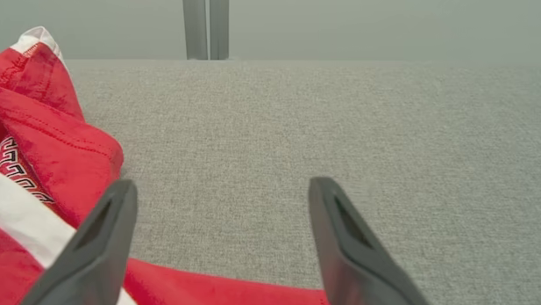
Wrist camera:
For the log: distance between point <300, 55> and point <429, 219>, in millimetres? About 530 mm apart.
Need depth of point <300, 55> from the camera. Answer in millimetres. Estimated at 749 mm.
Tell me whether point <446, 67> is closer to the camera than point <78, 276>. no
From the camera's point of view, how much farther is point <10, 31> than point <302, 170>, in millimetres? 403 mm.
How far off is point <297, 179> from whoever took this picture, in millimetres? It's 278 mm away.
What's the distance to point <429, 219> from the camera position, in millimetres? It's about 260 mm away.
Calculate the distance from point <297, 179> to point <78, 276>. Answer in millimetres. Looks like 209 mm.
